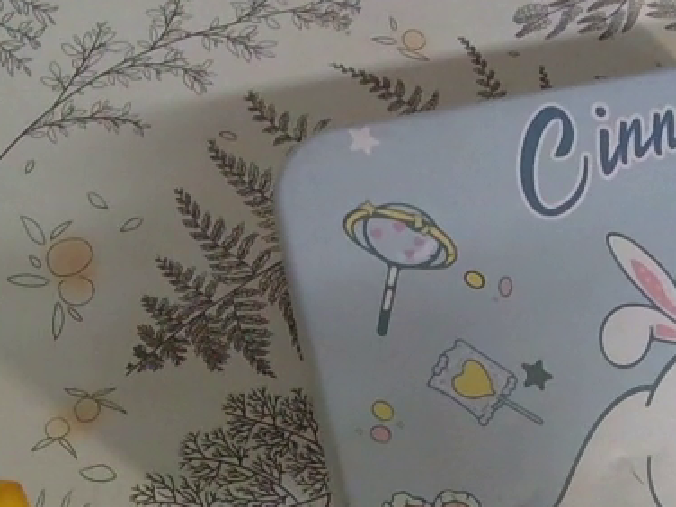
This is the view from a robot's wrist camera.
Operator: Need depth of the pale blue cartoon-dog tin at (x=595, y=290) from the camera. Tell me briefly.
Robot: The depth of the pale blue cartoon-dog tin at (x=595, y=290) is 5.4 in.
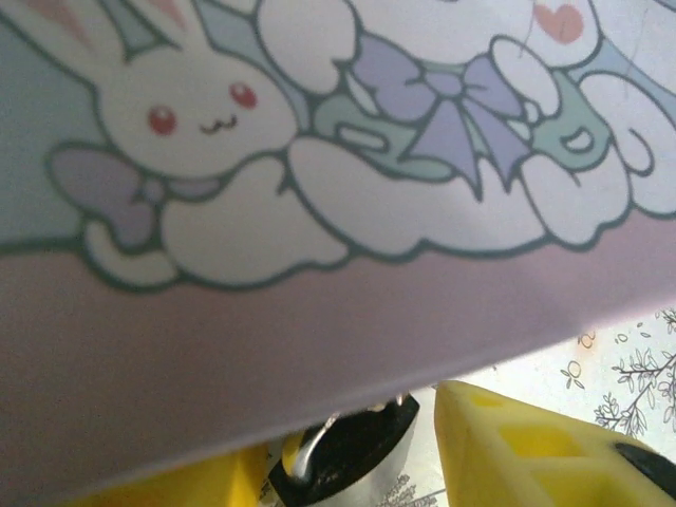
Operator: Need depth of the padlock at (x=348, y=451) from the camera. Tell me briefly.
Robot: The depth of the padlock at (x=348, y=451) is 3.5 in.
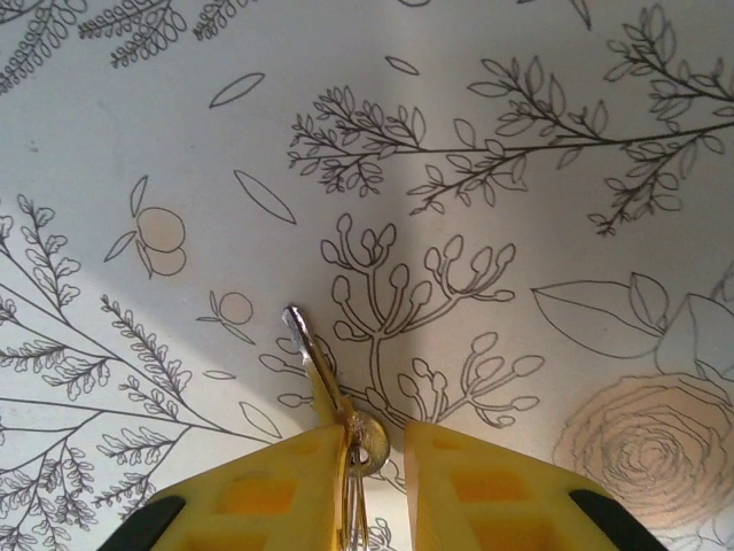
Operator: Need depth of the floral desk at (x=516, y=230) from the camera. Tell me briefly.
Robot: The depth of the floral desk at (x=516, y=230) is 3.1 in.
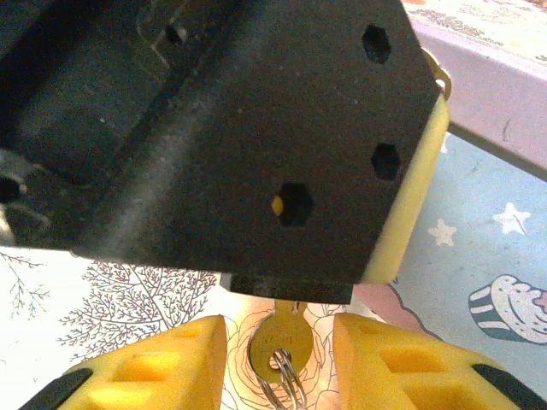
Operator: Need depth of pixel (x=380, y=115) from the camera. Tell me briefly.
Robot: The depth of pixel (x=380, y=115) is 1.9 in.
